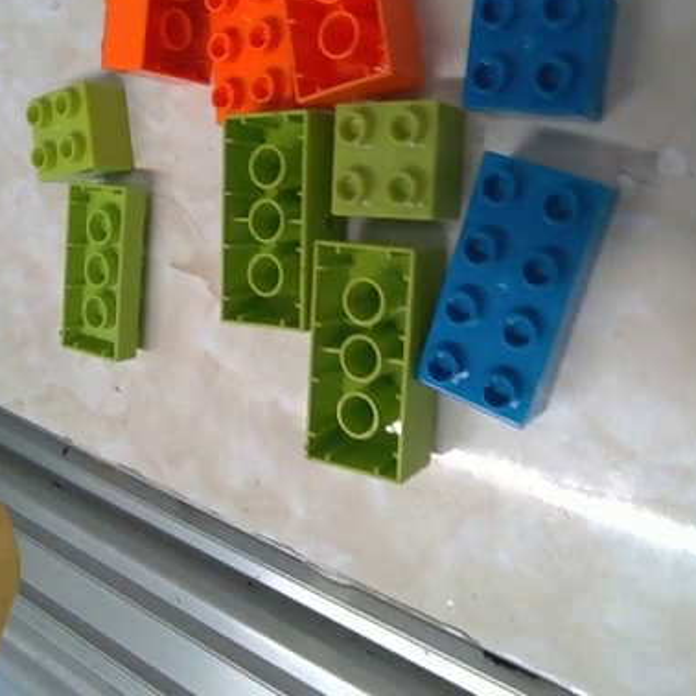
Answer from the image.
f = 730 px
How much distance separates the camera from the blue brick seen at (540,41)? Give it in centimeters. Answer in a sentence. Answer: The distance between the lens and the blue brick seen at (540,41) is 17.3 cm.
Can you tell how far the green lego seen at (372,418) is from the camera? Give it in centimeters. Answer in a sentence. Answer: The green lego seen at (372,418) has a depth from the camera of 20.6 cm.
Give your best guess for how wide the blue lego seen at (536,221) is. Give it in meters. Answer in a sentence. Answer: A grasp on the blue lego seen at (536,221) requires a jaw opening of about 0.033 m.
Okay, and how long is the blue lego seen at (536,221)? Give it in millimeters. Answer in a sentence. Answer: Based on the photo, the length of the blue lego seen at (536,221) is estimated at 62 mm.
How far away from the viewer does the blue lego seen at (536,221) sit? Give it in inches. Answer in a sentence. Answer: The distance from the camera to the blue lego seen at (536,221) is 6.9 in.
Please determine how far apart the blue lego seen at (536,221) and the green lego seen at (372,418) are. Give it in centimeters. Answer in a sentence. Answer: Going straight from the blue lego seen at (536,221) to the green lego seen at (372,418) covers 7.4 cm.
